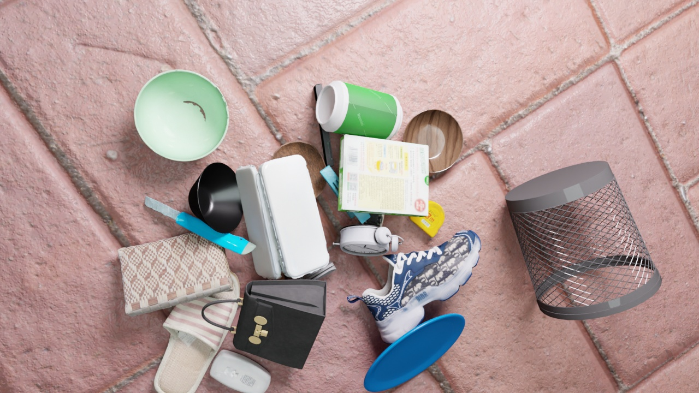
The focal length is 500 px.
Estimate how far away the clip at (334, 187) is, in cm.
92.6
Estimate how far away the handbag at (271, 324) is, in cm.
87.1
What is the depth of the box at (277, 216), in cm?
89.2
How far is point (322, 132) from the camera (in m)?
0.91
